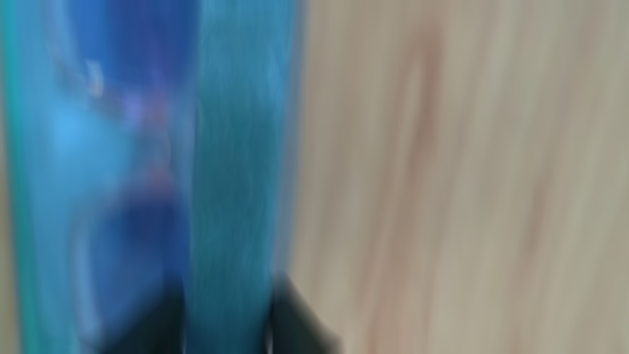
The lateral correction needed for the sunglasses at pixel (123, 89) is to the left.
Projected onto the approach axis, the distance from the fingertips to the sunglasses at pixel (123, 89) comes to 6.5 cm.
